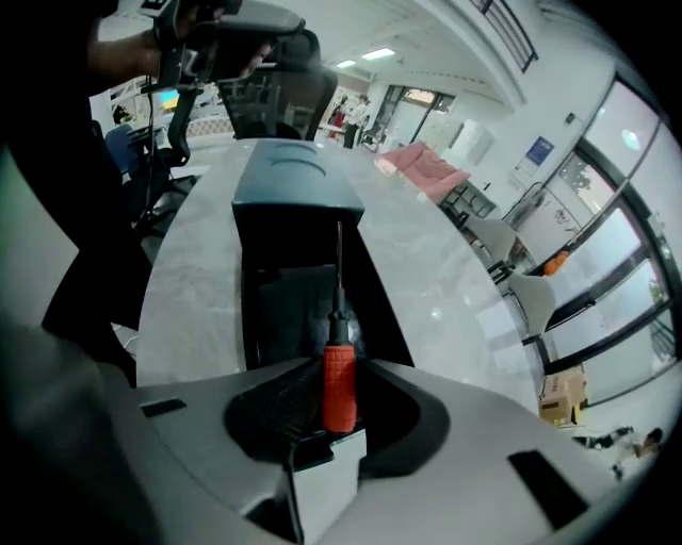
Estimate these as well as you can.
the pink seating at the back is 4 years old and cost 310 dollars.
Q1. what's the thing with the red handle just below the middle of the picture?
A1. it's a screwdriver.

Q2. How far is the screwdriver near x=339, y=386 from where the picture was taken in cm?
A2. 8.9

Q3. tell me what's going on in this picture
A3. a gripper is at a screwdriver over a dark box on a pale table, in a bright room with office chairs, pink seating and big windows.

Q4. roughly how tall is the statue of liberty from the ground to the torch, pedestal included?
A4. it's about 93 meters tall, or around 305 feet.

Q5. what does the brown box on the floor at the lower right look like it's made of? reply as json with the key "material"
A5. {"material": "cardboard"}

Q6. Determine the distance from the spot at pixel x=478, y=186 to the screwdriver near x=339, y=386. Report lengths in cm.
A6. 357.3

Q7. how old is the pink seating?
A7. the pink seating is 4 years old.

